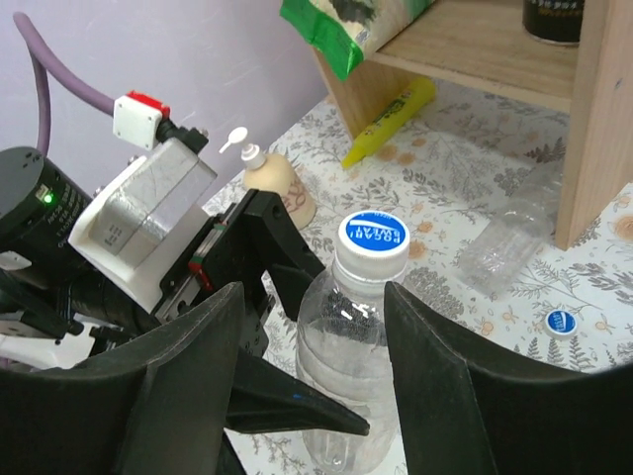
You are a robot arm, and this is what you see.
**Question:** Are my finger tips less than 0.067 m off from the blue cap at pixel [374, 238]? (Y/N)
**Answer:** Y

